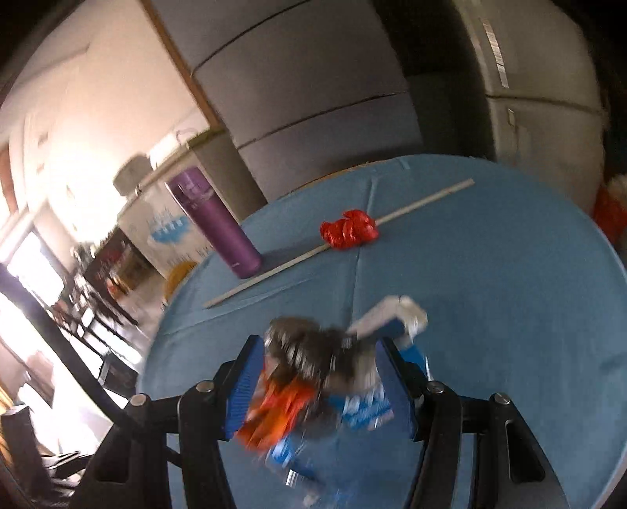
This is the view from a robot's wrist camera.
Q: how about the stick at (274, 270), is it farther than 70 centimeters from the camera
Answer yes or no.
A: no
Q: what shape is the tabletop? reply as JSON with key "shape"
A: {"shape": "round"}
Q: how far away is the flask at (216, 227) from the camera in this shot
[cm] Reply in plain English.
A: Measured from the camera, the flask at (216, 227) is 41.2 centimeters away.
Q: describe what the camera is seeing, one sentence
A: A two-fingered gripper is over a blue-covered table with a pile of crumpled wrappers between its fingers, and a thin stick, a shiny red item and a purple bottle lie further back.
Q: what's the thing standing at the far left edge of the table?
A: a purple bottle or flask
